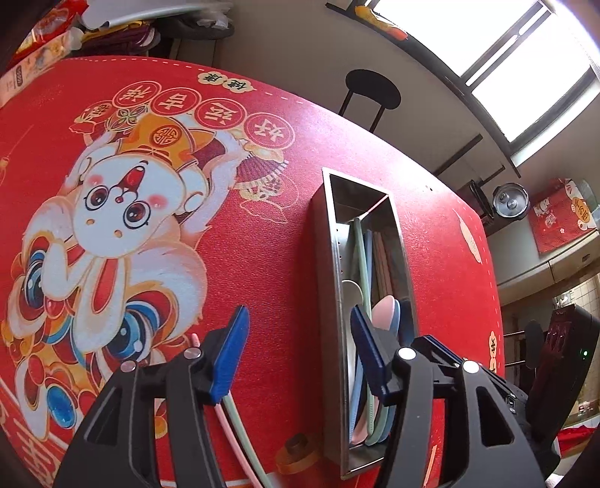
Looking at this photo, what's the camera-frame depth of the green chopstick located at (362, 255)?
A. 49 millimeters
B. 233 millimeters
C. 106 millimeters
B
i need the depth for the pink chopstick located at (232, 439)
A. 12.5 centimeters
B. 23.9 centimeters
A
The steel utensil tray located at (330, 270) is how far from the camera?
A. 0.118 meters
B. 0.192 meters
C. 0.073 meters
B
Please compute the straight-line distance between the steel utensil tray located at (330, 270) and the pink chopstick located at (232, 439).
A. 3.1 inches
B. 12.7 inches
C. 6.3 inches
C
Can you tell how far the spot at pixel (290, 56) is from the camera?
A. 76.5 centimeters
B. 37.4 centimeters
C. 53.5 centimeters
A
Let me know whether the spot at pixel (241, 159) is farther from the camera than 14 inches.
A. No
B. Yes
A
